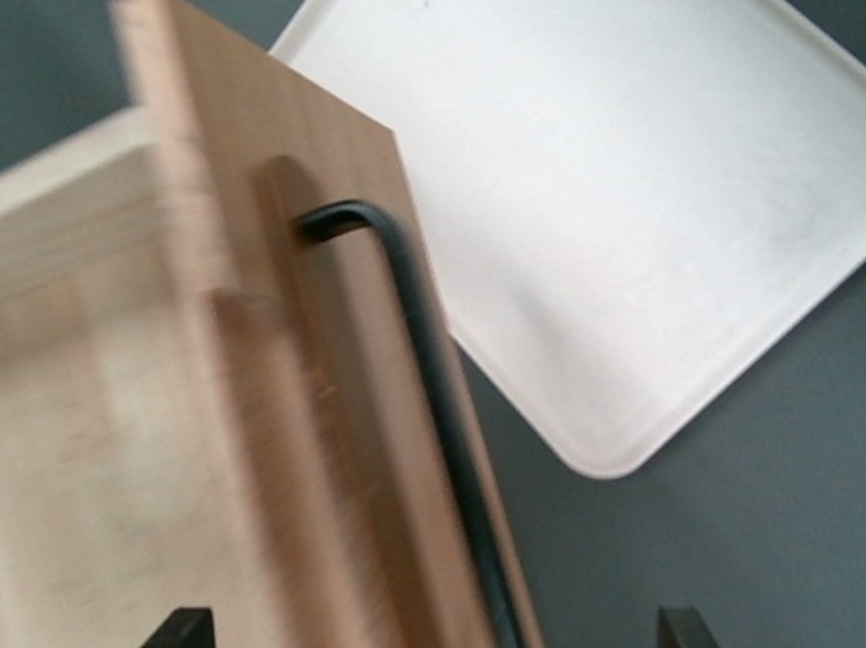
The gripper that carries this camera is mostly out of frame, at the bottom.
Could you tell me the side and height adjustment to line the gripper up with the handle at (x=458, y=477), in centimetres?
0.5 right, 1.4 up
how far in front of the tool tip is the handle at (x=458, y=477), along the approach
(in centimetres) Number only.
5.6
